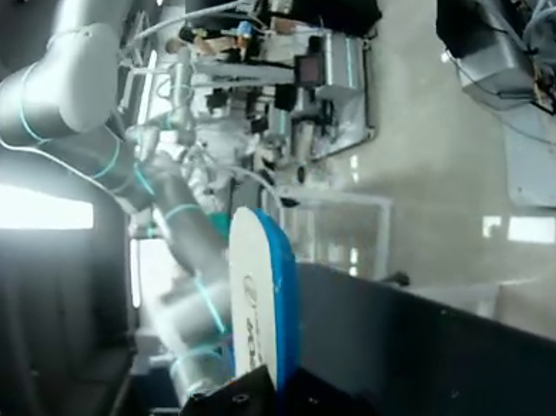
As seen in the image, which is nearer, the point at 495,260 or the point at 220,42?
the point at 495,260

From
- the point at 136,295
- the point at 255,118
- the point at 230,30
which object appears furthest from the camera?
the point at 136,295

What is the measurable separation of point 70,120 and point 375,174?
5.313ft

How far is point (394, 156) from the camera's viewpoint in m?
1.510

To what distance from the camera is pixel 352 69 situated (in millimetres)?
1716

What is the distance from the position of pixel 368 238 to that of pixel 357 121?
731mm

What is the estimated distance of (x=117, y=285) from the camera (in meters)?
4.381

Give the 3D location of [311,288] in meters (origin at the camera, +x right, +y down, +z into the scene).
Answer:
(0.076, 0.179, 0.656)

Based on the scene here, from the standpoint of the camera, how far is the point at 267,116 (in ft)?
10.696

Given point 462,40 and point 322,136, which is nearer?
point 462,40

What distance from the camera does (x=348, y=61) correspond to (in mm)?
1710

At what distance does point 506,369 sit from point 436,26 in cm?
74.0

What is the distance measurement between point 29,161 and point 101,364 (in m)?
3.415

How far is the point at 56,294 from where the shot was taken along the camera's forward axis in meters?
3.034

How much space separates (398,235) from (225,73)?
1482mm

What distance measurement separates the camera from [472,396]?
20.0 cm

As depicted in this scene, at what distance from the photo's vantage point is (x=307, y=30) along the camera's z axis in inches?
76.92

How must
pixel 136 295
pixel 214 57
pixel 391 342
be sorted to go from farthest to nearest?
pixel 136 295 > pixel 214 57 > pixel 391 342

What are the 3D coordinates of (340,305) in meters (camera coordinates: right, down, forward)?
(0.112, 0.173, 0.512)

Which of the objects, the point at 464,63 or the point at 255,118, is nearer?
the point at 464,63

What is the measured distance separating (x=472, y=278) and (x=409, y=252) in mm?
415

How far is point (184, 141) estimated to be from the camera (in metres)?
1.970

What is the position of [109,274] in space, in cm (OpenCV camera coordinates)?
(-278.9, 98.8, 432.2)
